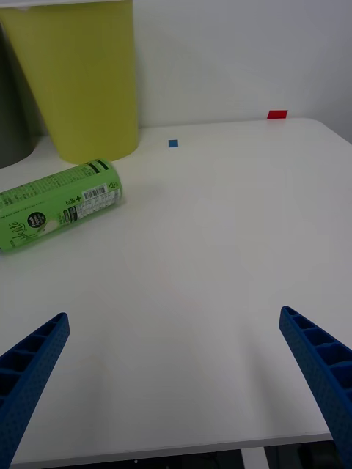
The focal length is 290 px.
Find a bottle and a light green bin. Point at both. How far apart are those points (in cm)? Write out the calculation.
Bottle: at (63, 206), depth ≈ 34.1 cm
Light green bin: at (89, 89), depth ≈ 43.0 cm
Difference across the image ≈ 18.6 cm
Depth difference = 43.0 - 34.1 = 8.9 cm
Straight-line distance = sqrt(difference across the image^2 + depth difference^2) = sqrt(18.6^2 + 8.9^2) = 20.6 cm
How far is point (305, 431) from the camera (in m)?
0.187
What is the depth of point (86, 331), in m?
0.253
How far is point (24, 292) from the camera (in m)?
0.290
